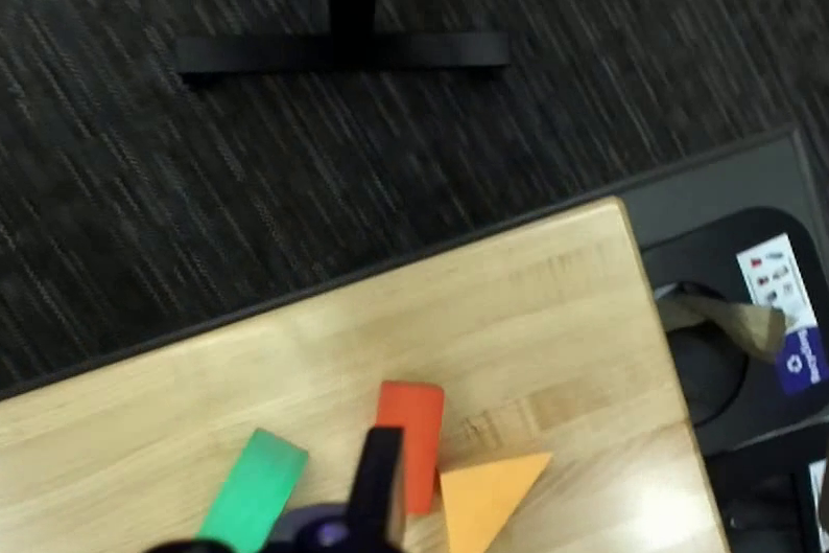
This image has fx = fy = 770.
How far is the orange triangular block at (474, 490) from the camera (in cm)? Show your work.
Physical span ~ 4.9 cm
Endpoints: (447, 471), (510, 516)
Span in pixels = sqrt((510 - 447)**2 + (516 - 471)**2) = 77 px
Distance from the camera = focal length * physical span / span in pixels = 770 * 4.9 / 77 = 49.0 cm
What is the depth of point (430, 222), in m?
1.496
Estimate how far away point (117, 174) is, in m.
1.379
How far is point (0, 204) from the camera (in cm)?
135.1
